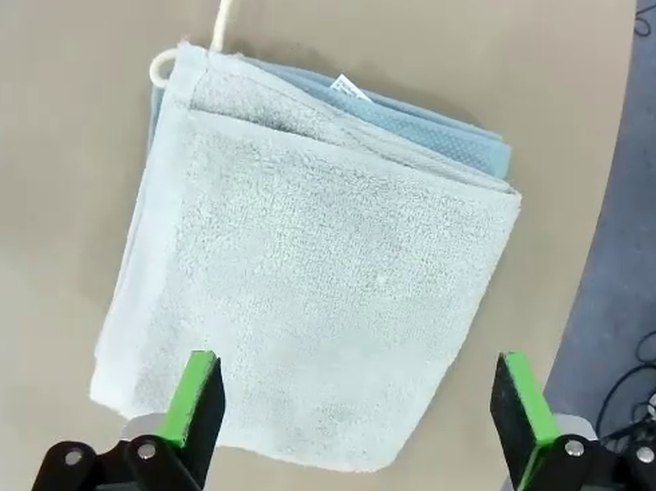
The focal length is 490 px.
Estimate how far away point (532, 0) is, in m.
0.238
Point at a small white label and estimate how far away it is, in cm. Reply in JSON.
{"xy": [343, 84], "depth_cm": 22.0}
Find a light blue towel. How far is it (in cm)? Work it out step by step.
Position in the image: (477, 147)
Edge pixels: (266, 61), (507, 160)
Apparent size = √((507 − 266)² + (160 − 61)²) = 261 px
Actual size ≈ 12.9 cm
Depth = focal length × actual size ÷ apparent size = 490 × 12.9 ÷ 261 = 24.2 cm
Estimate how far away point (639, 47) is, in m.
1.082
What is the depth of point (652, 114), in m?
1.117
